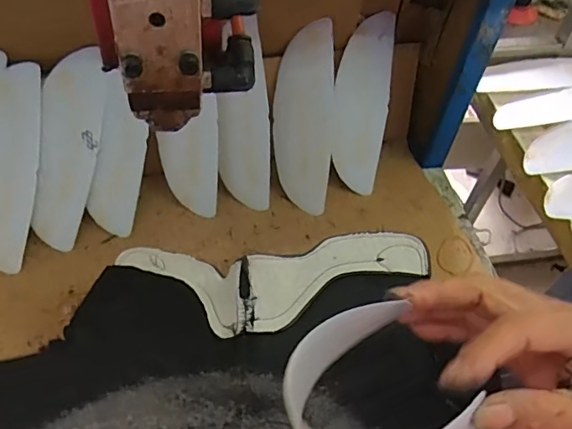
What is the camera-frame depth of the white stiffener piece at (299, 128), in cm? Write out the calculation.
Edges: (316, 19), (309, 214)
Physical size across the view ≈ 22.5 cm
Size in the image = √((316 − 309)² + (214 − 19)²) = 195 px
Focal length ≈ 510 px
Depth = focal length × physical size / size in the image = 510 × 22.5 / 195 = 58.8 cm
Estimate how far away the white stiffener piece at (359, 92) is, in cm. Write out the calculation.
Edges: (374, 13), (359, 194)
Physical size across the view ≈ 21.6 cm
Size in the image = √((374 − 359)² + (194 − 13)²) = 182 px
Depth = focal length × physical size / size in the image = 510 × 21.6 / 182 = 60.5 cm
